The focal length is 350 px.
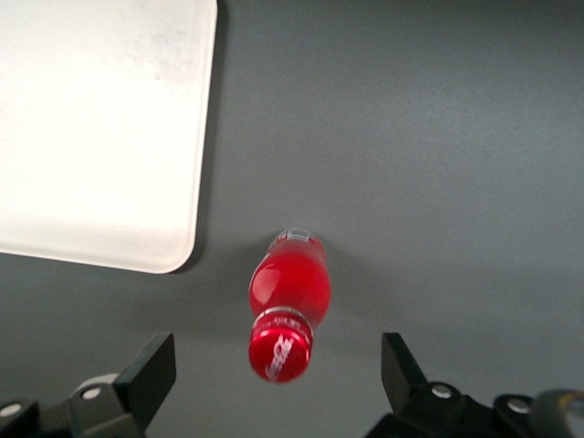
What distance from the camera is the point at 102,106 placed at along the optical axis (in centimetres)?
31.5

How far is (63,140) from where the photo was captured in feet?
1.046

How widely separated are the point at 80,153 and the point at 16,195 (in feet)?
0.243

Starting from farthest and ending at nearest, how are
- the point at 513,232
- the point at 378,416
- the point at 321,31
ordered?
the point at 378,416 → the point at 513,232 → the point at 321,31

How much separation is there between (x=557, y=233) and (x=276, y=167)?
0.882 feet

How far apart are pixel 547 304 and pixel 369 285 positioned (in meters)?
0.173

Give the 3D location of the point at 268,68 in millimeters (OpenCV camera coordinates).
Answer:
(-24, -134, 311)

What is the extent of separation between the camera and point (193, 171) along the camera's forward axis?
1.055 feet

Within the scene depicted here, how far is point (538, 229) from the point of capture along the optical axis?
0.326 metres

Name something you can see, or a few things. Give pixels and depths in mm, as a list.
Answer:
- bottle [288,293]: 183 mm

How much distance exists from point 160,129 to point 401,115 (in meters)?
0.218

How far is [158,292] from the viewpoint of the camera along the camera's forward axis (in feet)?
1.103

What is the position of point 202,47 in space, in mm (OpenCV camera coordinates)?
(-83, -151, 308)

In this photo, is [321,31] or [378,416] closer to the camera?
[321,31]

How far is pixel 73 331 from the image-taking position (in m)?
0.342

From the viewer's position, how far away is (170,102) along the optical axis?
31.4 cm

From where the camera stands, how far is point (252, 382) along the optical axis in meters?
0.347
